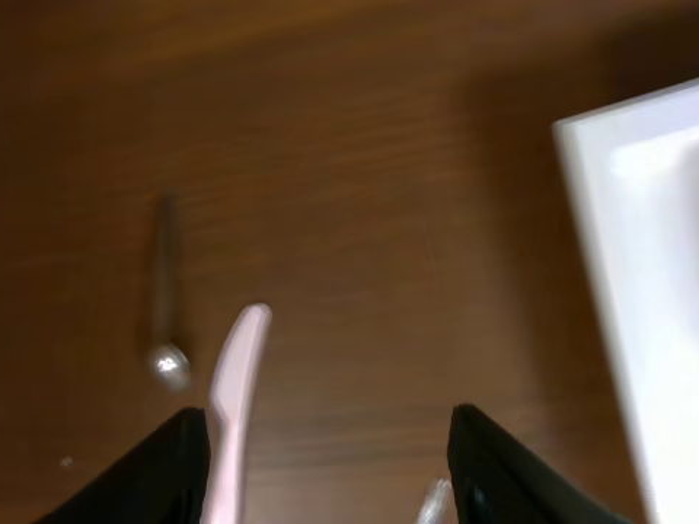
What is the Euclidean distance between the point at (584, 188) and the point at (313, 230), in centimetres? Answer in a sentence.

The actual distance between the point at (584, 188) and the point at (313, 230) is close to 14.6 centimetres.

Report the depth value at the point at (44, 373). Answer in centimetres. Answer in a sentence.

The point at (44, 373) lies at roughly 32.7 centimetres from the camera.

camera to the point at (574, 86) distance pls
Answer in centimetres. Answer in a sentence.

The point at (574, 86) sits 25.4 centimetres from the camera.

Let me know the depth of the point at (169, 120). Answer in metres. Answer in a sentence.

Along the camera's viewing axis, the point at (169, 120) is 0.286 metres out.

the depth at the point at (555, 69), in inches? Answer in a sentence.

Along the camera's viewing axis, the point at (555, 69) is 10.0 inches out.

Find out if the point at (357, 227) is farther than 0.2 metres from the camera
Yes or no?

Yes.

